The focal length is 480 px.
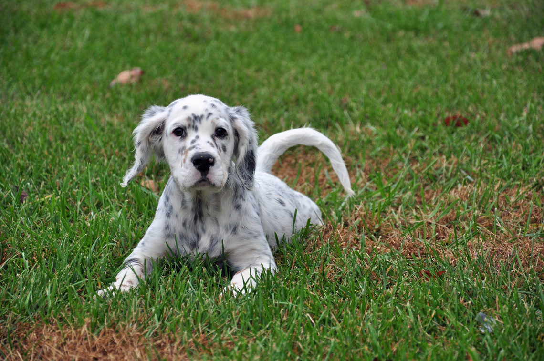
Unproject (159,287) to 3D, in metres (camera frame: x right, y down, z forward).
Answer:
(-0.62, 0.59, 2.66)

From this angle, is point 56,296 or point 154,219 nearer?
point 56,296

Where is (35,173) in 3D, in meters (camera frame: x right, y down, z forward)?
(-1.92, -0.05, 3.93)

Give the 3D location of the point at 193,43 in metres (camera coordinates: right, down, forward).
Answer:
(-1.23, -2.16, 7.66)

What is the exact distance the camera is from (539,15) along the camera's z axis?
773cm

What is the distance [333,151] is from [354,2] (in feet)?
22.3

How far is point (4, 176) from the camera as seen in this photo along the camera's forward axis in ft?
12.6

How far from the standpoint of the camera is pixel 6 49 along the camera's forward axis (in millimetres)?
6594

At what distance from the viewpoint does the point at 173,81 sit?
19.8 ft

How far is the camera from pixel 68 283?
2617 millimetres

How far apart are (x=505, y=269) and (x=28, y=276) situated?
263 cm

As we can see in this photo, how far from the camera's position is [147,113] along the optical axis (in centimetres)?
296

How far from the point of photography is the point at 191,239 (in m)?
2.88

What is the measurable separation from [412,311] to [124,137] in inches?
126

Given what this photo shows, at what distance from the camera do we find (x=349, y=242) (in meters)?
3.26

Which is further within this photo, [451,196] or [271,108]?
[271,108]

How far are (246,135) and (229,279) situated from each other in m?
0.87

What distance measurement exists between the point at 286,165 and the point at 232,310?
2.46 metres

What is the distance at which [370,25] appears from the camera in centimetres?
821

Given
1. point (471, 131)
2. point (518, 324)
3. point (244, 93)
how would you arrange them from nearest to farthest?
point (518, 324)
point (471, 131)
point (244, 93)

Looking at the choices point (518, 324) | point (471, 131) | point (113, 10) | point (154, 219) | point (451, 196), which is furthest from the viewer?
point (113, 10)

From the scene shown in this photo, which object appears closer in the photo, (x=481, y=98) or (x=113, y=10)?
(x=481, y=98)

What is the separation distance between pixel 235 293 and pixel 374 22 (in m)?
6.87
